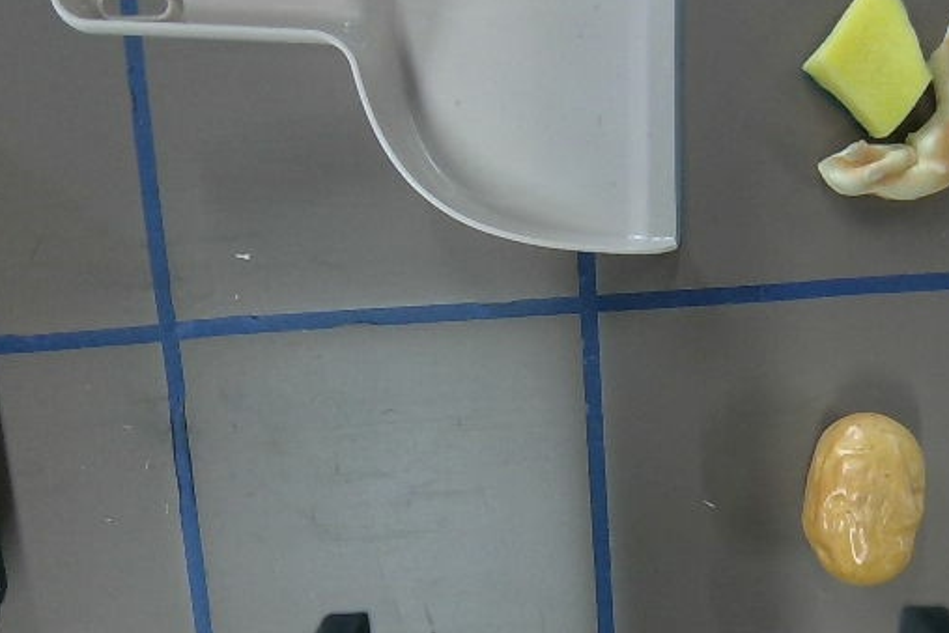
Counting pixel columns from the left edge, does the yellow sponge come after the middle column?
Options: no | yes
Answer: yes
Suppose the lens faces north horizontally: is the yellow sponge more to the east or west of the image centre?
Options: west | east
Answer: east
